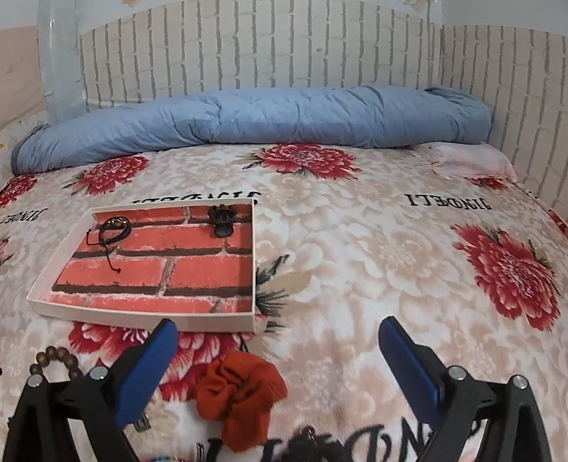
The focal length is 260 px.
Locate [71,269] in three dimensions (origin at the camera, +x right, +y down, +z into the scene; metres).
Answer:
(-0.343, 0.058, 0.310)

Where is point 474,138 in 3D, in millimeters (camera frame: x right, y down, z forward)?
(688, -342, 703)

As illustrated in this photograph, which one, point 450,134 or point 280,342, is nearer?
point 280,342

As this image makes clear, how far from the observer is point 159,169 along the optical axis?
62.3 cm

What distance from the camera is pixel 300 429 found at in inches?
7.04

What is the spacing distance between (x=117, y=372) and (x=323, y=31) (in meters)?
1.29

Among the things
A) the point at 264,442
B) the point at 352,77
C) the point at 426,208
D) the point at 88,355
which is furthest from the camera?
the point at 352,77

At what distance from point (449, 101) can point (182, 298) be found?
3.383ft

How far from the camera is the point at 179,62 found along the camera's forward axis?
92.9 centimetres

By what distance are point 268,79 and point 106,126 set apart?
0.71m

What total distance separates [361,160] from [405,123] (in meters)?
0.23

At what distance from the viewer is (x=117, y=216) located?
415 mm

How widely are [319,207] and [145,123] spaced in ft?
2.14

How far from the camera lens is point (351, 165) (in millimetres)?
653

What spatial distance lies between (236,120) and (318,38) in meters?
0.64

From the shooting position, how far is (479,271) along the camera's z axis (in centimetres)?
33.7

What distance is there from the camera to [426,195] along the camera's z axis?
1.769 ft

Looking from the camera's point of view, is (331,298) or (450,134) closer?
(331,298)

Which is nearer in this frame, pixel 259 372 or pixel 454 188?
pixel 259 372

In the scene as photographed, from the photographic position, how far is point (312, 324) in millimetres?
274

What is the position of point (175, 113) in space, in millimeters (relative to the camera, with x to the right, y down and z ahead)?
(-343, -381, 722)

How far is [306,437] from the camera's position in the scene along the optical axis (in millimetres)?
167

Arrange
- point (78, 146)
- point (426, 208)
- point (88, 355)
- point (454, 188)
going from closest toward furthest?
1. point (88, 355)
2. point (426, 208)
3. point (454, 188)
4. point (78, 146)
